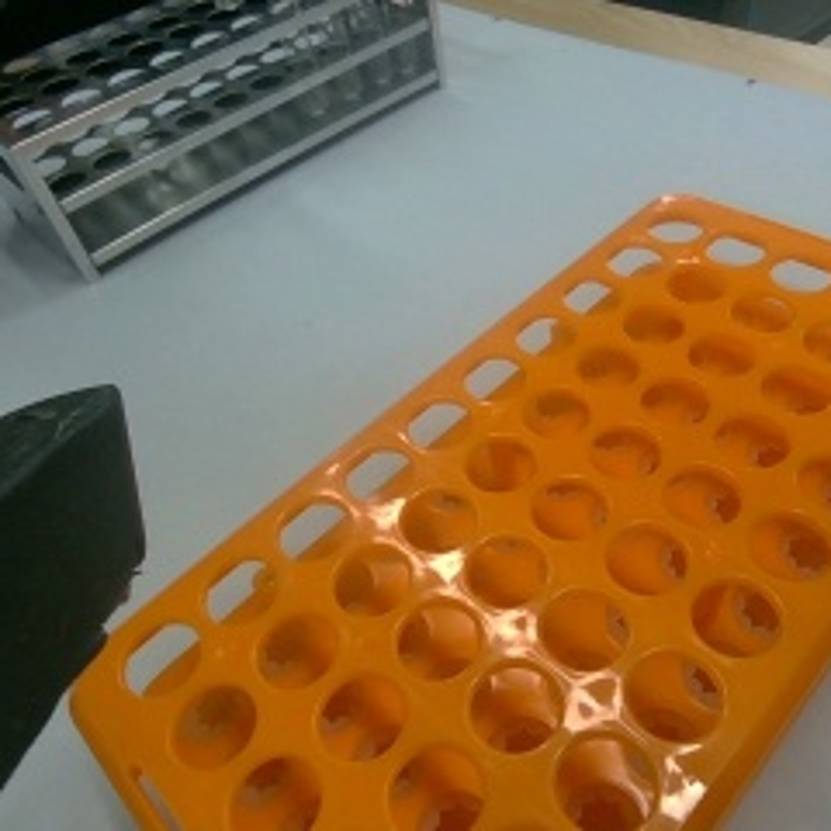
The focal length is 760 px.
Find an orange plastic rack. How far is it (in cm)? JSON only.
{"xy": [510, 631], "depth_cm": 16.2}
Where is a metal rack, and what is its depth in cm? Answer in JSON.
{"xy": [126, 126], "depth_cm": 35.9}
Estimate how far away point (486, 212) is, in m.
0.362
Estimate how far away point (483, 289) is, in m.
0.323
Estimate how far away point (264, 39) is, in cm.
36.8
